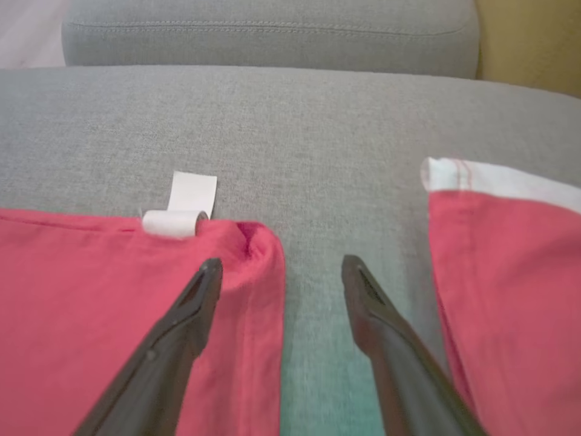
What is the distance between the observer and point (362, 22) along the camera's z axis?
344mm

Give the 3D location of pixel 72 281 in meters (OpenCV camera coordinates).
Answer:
(-0.110, 0.032, 0.142)

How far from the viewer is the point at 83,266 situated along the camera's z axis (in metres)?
0.146

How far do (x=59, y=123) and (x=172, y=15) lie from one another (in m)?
0.225

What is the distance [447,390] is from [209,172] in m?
0.160

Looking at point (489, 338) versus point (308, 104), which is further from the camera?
point (308, 104)

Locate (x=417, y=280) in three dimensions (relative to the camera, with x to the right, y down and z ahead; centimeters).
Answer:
(6.4, 3.1, 15.0)

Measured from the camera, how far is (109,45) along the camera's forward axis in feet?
1.196

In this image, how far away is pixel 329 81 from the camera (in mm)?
252

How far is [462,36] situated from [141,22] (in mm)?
373

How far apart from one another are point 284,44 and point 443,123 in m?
0.219

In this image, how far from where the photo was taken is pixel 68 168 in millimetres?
182

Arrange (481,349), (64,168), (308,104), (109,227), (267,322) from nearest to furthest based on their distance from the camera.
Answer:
(481,349) → (267,322) → (109,227) → (64,168) → (308,104)

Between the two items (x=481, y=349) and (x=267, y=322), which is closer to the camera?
(x=481, y=349)

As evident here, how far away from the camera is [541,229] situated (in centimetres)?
11.8

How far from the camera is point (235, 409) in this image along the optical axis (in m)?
0.113

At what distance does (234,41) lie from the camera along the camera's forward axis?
13.93 inches
